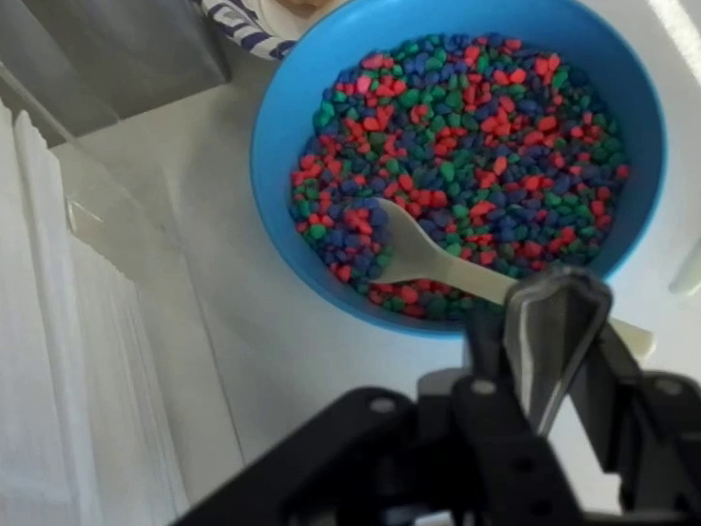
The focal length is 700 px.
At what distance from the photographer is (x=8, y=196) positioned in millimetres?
221

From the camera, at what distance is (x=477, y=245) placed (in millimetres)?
312

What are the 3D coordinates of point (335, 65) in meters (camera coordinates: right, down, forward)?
(-0.007, -0.094, 0.340)

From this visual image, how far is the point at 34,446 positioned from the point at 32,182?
9.8 centimetres

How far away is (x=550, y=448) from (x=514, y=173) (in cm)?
24.3

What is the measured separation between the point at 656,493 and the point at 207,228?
310 mm

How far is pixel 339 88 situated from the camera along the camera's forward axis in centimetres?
34.4

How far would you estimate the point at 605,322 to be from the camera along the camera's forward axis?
0.153 m

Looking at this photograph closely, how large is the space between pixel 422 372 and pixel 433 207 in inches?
3.13

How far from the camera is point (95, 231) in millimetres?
386

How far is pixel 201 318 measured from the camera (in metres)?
0.366

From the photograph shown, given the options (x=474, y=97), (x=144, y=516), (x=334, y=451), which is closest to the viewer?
(x=334, y=451)

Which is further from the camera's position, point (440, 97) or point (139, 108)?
point (139, 108)

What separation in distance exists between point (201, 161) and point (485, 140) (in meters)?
0.161

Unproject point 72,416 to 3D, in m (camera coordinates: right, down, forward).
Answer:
(-0.084, 0.047, 0.217)

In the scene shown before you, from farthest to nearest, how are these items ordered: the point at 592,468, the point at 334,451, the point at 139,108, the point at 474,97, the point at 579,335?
the point at 139,108 → the point at 474,97 → the point at 592,468 → the point at 579,335 → the point at 334,451

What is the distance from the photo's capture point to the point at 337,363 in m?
0.345

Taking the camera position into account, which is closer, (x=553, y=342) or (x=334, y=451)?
(x=334, y=451)

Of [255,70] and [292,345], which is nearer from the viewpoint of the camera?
[292,345]

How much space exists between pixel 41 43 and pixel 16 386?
0.159 metres

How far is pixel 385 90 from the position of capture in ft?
1.127

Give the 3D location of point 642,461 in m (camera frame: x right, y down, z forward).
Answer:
(0.052, 0.035, 0.119)

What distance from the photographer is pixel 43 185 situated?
0.250 m
